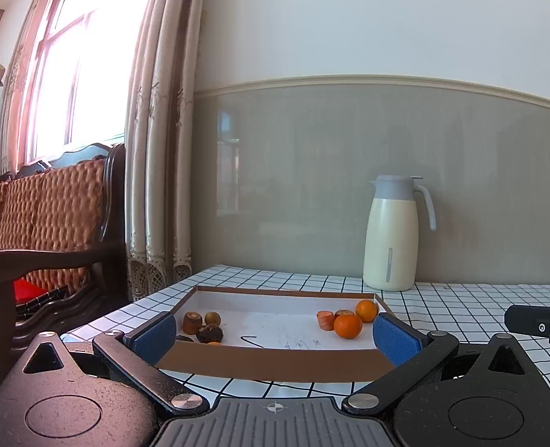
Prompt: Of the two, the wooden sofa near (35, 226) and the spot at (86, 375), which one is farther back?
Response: wooden sofa near (35, 226)

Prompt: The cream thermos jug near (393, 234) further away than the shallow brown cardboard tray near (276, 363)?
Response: Yep

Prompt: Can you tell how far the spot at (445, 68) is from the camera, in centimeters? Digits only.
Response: 68.7

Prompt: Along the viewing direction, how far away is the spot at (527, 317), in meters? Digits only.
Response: 0.139

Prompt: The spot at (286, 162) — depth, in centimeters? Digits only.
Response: 83.7

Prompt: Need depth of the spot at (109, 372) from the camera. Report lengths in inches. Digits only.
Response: 3.0

